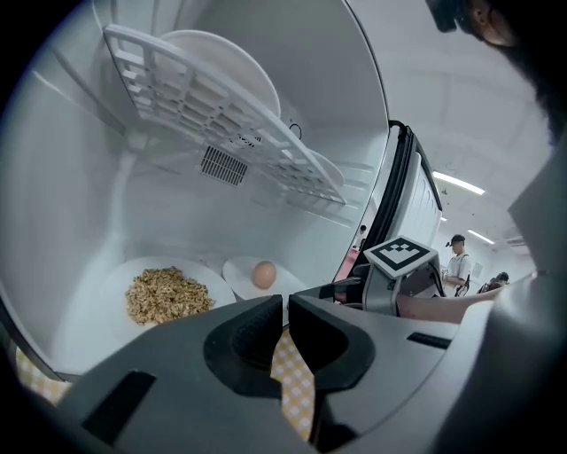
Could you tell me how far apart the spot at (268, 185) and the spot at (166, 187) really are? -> approx. 211 mm
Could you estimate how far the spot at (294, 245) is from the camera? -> approx. 311 mm
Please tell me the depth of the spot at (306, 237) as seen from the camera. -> approx. 296 mm
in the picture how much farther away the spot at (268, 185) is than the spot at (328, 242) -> approx. 49 mm
